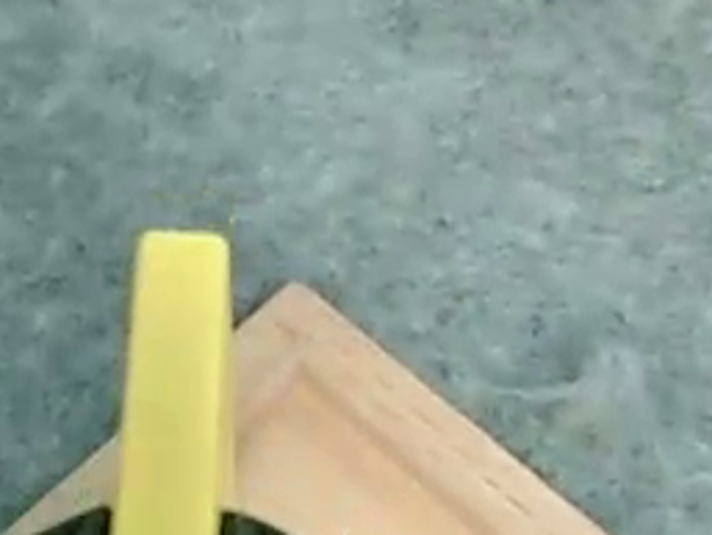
Q1. Depth to the spot at x=264, y=431, please. Tell me briefly.
A1. Maybe 18.0 cm.

Q2. In this picture, how far from the camera is the spot at x=18, y=475? Tell me briefly.
A2. 17.8 cm, roughly.

Q3. What depth does the camera see the spot at x=78, y=31 at? Answer in a sentence.
A3. Its depth is about 21.9 cm.

Q4. How far are the spot at x=62, y=345 and the spot at x=18, y=475 from each other? Tell me briefly.
A4. Straight line: 2.2 cm.

Q5. distance from camera to the spot at x=131, y=261? Tell me briefly.
A5. Somewhere near 19.6 cm.

Q6. What's the as-the-crow-flies distance from the spot at x=264, y=431 to the spot at x=566, y=209? Tell me briefly.
A6. Approximately 6.1 cm.

Q7. Of the spot at x=464, y=6 and the spot at x=62, y=345, which is a longer way from the camera? Answer in a sentence.
A7. The spot at x=464, y=6, it's more distant.

